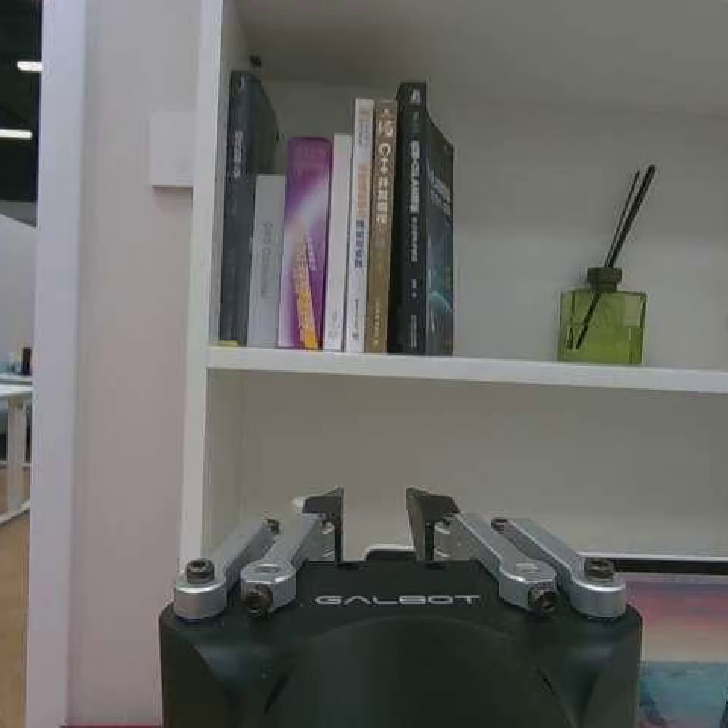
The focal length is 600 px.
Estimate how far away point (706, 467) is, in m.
0.781
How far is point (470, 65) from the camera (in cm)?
65.4
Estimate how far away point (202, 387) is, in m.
0.508
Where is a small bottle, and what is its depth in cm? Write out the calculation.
Position in the image: (604, 334)
Opposite edges: (560, 312), (643, 318)
Size in pixels = √((643 - 560)² + (318 - 312)²) = 83 px
Real size ≈ 9.9 cm
Distance from the camera = focal length · real size / size in pixels = 600 · 9.9 / 83 = 71.6 cm
